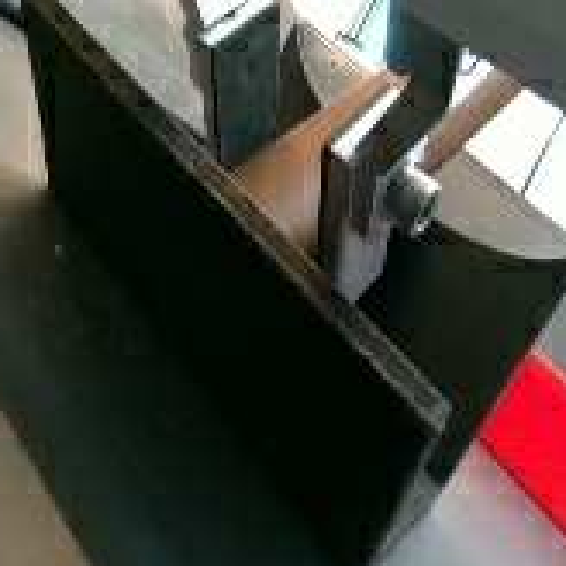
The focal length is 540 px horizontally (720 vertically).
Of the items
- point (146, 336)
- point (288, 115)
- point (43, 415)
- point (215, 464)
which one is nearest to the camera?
point (43, 415)

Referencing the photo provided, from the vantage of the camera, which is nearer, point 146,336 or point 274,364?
point 274,364

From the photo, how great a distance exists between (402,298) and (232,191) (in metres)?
0.097

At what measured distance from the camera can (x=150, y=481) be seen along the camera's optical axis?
91 millimetres

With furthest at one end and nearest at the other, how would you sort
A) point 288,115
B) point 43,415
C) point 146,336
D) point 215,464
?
1. point 288,115
2. point 146,336
3. point 215,464
4. point 43,415

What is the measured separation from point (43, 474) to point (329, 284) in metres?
0.049

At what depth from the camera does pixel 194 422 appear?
0.381 feet

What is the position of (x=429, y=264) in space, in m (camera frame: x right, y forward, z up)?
(0.048, 0.178, 0.004)

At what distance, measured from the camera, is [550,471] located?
0.967 feet

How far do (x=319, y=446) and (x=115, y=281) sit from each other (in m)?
0.070

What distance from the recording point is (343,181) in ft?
0.381

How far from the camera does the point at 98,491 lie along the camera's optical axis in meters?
0.081

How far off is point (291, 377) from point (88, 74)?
67mm

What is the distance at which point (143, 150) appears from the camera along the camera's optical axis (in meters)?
0.111

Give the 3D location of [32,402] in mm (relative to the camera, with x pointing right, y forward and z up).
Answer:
(-41, 86, -15)

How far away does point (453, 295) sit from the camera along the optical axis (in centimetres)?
17.3

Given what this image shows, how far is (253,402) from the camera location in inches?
4.40

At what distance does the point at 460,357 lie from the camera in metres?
0.170

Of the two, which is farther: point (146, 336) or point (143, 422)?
point (146, 336)

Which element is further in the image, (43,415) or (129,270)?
(129,270)

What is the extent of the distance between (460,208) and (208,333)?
0.538 m

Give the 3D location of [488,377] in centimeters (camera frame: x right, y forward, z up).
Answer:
(6.3, 16.6, -2.2)
